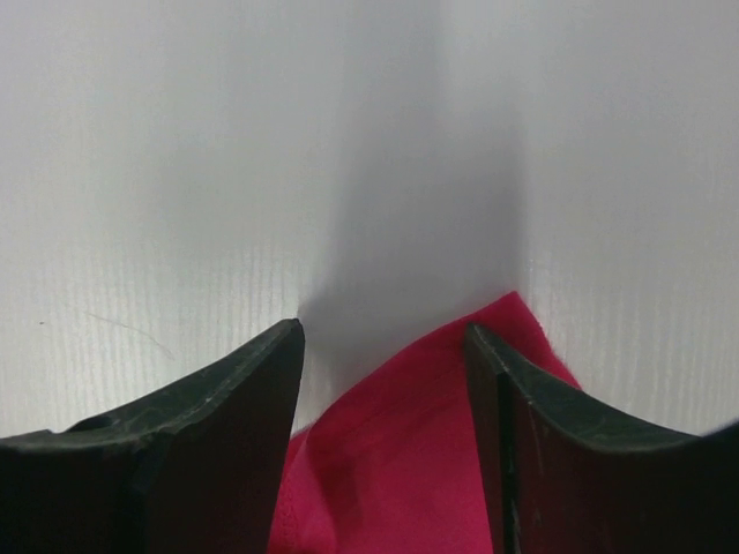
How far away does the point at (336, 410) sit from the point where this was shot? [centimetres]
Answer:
around 15.3 cm
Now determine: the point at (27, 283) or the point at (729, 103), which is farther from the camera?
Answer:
the point at (27, 283)
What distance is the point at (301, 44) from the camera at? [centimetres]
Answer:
around 14.2 cm
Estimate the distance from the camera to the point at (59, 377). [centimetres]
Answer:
around 16.4 cm
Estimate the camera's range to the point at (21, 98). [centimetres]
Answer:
around 15.4 cm
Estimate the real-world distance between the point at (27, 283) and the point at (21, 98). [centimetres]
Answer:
around 5.6 cm
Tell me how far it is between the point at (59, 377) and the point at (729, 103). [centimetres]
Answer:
around 21.9 cm
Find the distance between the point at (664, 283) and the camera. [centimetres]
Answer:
around 14.0 cm
